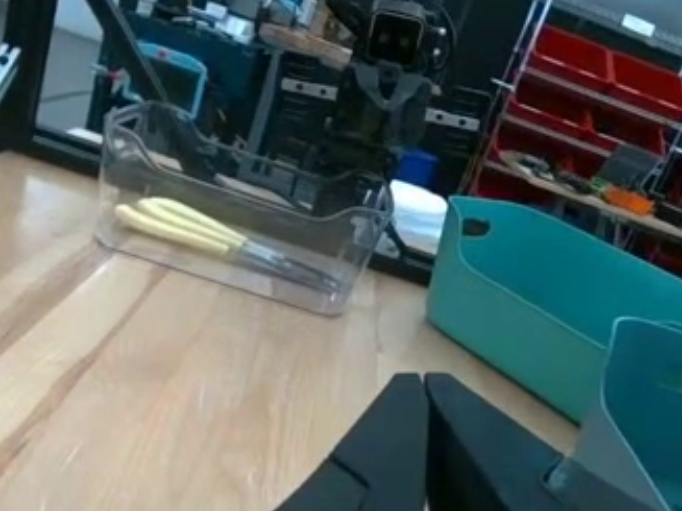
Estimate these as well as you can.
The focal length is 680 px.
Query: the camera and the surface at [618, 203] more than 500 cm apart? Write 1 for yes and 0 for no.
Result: 0
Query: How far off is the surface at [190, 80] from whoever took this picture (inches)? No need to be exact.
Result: Its depth is about 96 in.
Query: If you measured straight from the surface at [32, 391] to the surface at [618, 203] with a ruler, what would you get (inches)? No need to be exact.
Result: Around 117 in.
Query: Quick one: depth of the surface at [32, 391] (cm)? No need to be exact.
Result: 36 cm or so.
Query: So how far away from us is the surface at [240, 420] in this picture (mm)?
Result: 401 mm.
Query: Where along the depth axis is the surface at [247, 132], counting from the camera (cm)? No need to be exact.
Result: 261 cm or so.
